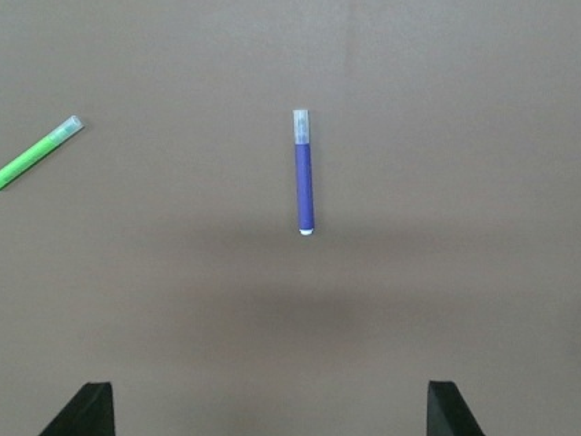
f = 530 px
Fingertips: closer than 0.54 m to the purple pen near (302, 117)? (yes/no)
yes
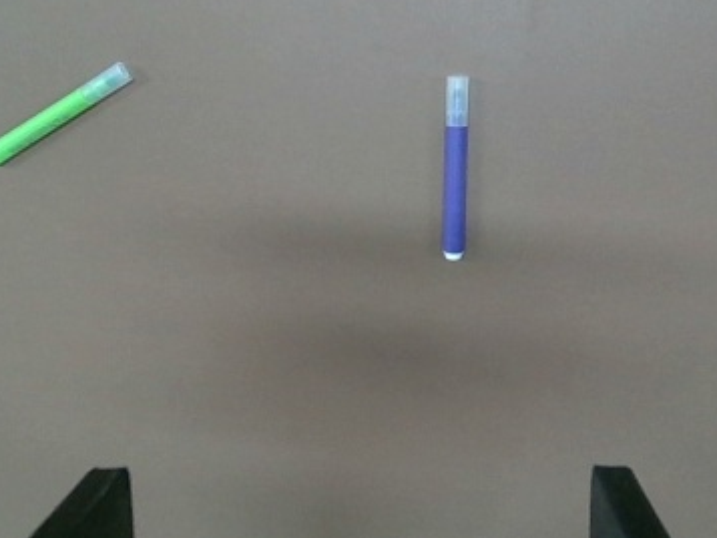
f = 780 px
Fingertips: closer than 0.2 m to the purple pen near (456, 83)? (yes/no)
no
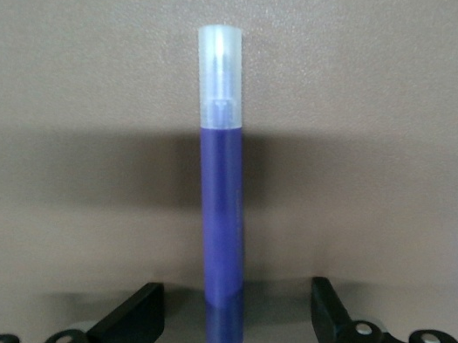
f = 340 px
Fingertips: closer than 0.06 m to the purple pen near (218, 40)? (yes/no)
no
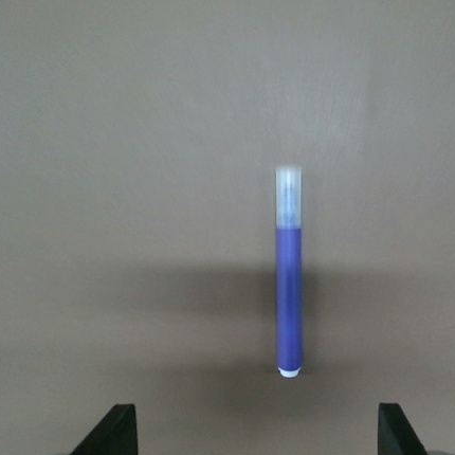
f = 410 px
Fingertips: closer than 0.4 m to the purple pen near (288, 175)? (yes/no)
yes
